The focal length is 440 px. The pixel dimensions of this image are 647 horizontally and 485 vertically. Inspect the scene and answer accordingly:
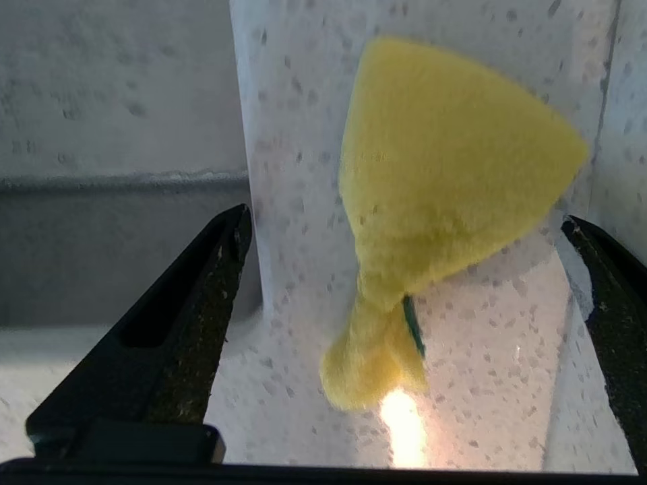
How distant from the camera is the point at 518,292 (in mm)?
141

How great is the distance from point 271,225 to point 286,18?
2.33 inches

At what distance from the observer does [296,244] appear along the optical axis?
141 millimetres

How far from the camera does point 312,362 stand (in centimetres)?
15.8

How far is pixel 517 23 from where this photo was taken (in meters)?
0.113

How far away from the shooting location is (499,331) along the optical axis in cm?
14.7

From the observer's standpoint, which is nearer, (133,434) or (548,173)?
(133,434)

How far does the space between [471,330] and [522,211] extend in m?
0.049

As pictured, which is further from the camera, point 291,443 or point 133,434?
point 291,443

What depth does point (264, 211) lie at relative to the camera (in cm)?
13.4

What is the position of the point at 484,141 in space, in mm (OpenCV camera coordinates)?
(43, -27, 112)

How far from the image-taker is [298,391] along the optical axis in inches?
6.38

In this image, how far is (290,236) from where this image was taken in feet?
0.459

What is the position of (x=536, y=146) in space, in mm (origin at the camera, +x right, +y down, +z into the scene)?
(59, -27, 115)

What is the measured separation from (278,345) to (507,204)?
91 millimetres

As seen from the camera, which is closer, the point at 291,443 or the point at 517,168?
the point at 517,168
